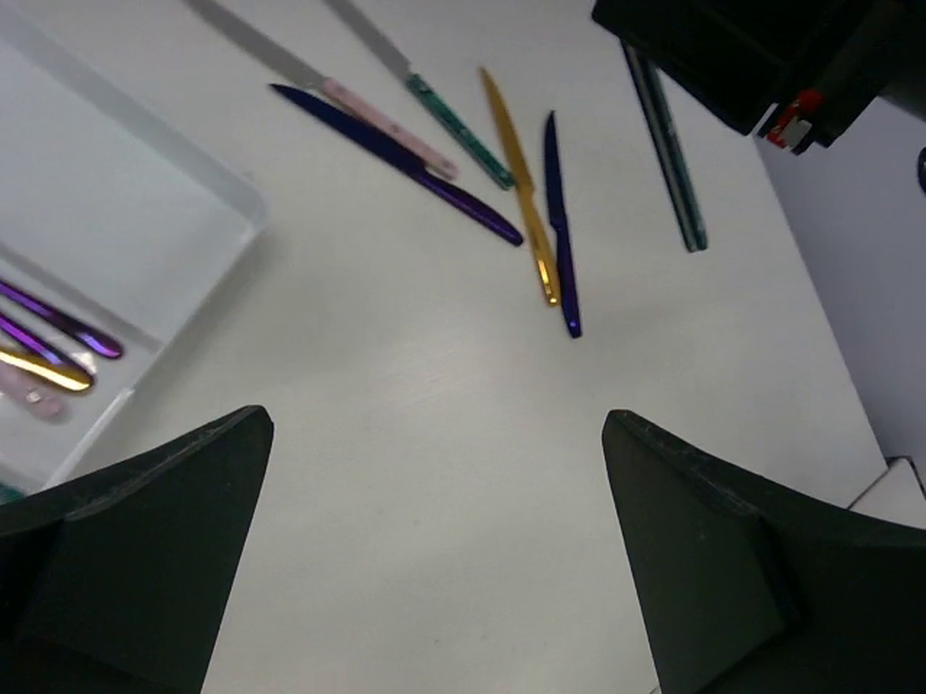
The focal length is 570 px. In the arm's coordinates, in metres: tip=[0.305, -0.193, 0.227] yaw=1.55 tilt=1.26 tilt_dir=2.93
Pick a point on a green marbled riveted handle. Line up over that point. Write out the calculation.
Green marbled riveted handle: pixel (420, 87)
Spot straight below the gripper: (263, 485)
Error right in the image ≈ 0.079 m
Error up in the image ≈ 0.305 m
Image right, in the arm's axes = (cos(yaw), sin(yaw)) = (cos(1.55), sin(1.55)) = (0.021, 1.000)
Image up, in the arm's axes = (-sin(yaw), cos(yaw)) = (-1.000, 0.021)
Move = error right × image right + error up × image up = 0.079 × (0.021, 1.000) + 0.305 × (-1.000, 0.021) = (-0.303, 0.085) m
New position = tip + move = (0.305, -0.193) + (-0.303, 0.085) = (0.002, -0.108) m
Length of the move = √((-0.303)² + 0.085²) = 0.315 m
Already lined up (within 0.02 m)? 0.315 ≥ 0.02, so no
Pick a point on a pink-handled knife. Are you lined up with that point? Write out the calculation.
Pink-handled knife: pixel (239, 32)
Spot straight below the gripper: (263, 485)
Error right in the image ≈ -0.054 m
Error up in the image ≈ 0.294 m
Image right, in the arm's axes = (cos(yaw), sin(yaw)) = (cos(1.55), sin(1.55)) = (0.021, 1.000)
Image up, in the arm's axes = (-sin(yaw), cos(yaw)) = (-1.000, 0.021)
Move = error right × image right + error up × image up = -0.054 × (0.021, 1.000) + 0.294 × (-1.000, 0.021) = (-0.295, -0.048) m
New position = tip + move = (0.305, -0.193) + (-0.295, -0.048) = (0.010, -0.241) m
Length of the move = √((-0.295)² + (-0.048)²) = 0.299 m
Lined up (within 0.02 m)? 0.299 ≥ 0.02, so no
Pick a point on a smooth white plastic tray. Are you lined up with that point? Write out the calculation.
Smooth white plastic tray: pixel (123, 223)
Spot straight below the gripper: (263, 485)
Error right in the image ≈ -0.094 m
Error up in the image ≈ 0.137 m
Image right, in the arm's axes = (cos(yaw), sin(yaw)) = (cos(1.55), sin(1.55)) = (0.021, 1.000)
Image up, in the arm's axes = (-sin(yaw), cos(yaw)) = (-1.000, 0.021)
Move = error right × image right + error up × image up = -0.094 × (0.021, 1.000) + 0.137 × (-1.000, 0.021) = (-0.139, -0.091) m
New position = tip + move = (0.305, -0.193) + (-0.139, -0.091) = (0.166, -0.284) m
Length of the move = √((-0.139)² + (-0.091)²) = 0.166 m
Lined up (within 0.02 m)? 0.166 ≥ 0.02, so no
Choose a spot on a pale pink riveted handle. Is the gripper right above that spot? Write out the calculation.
Pale pink riveted handle: pixel (333, 87)
Spot straight below the gripper: (263, 485)
Error right in the image ≈ 0.012 m
Error up in the image ≈ 0.275 m
Image right, in the arm's axes = (cos(yaw), sin(yaw)) = (cos(1.55), sin(1.55)) = (0.021, 1.000)
Image up, in the arm's axes = (-sin(yaw), cos(yaw)) = (-1.000, 0.021)
Move = error right × image right + error up × image up = 0.012 × (0.021, 1.000) + 0.275 × (-1.000, 0.021) = (-0.275, 0.018) m
New position = tip + move = (0.305, -0.193) + (-0.275, 0.018) = (0.030, -0.175) m
Length of the move = √((-0.275)² + 0.018²) = 0.276 m
Lined up (within 0.02 m)? 0.276 ≥ 0.02, so no
